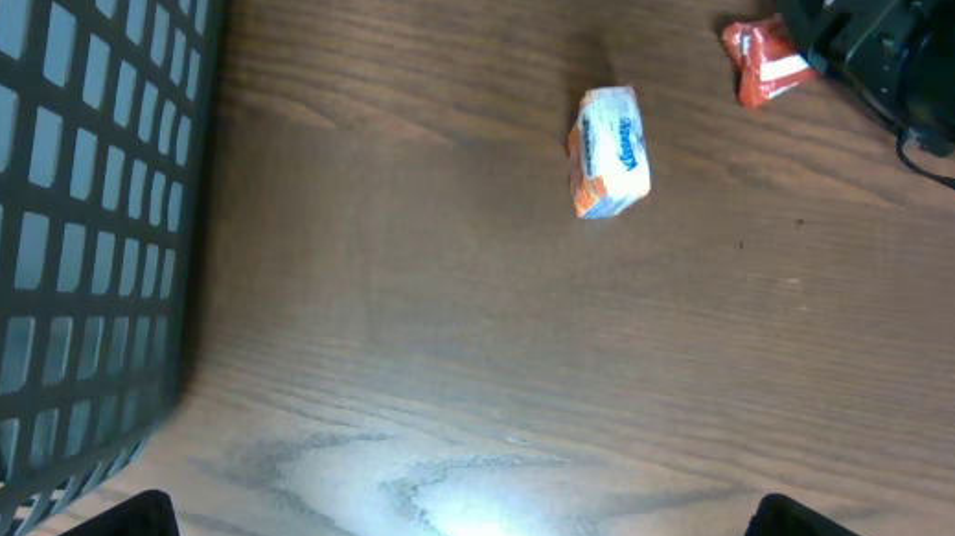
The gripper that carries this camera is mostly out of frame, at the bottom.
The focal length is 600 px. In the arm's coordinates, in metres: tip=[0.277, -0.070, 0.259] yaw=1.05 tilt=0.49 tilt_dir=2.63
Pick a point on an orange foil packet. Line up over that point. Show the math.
Orange foil packet: pixel (773, 67)
Going straight down, the gripper lands at: (458, 388)
Gap right in the picture ≈ 0.179 m
Gap up in the picture ≈ 0.186 m
Picture right, in the arm's axes = (cos(yaw), sin(yaw)) = (cos(1.05), sin(1.05)) = (0.498, 0.867)
Picture up, in the arm's axes = (-sin(yaw), cos(yaw)) = (-0.867, 0.498)
Move = gap right × picture right + gap up × picture up = 0.179 × (0.498, 0.867) + 0.186 × (-0.867, 0.498) = (-0.072, 0.248) m
Target = tip + move = (0.277, -0.070) + (-0.072, 0.248) = (0.205, 0.178) m
Distance to move = √((-0.072)² + 0.248²) = 0.258 m
Lined up before the move (within 0.02 m)? 0.258 ≥ 0.02, so no
